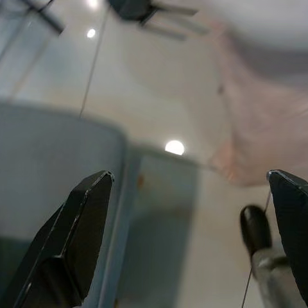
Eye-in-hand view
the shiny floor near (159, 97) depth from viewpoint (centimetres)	83
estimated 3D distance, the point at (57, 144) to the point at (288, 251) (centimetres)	42
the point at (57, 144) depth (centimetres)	45
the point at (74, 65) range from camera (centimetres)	88
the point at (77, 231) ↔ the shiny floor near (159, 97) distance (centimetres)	78
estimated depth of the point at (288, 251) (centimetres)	9
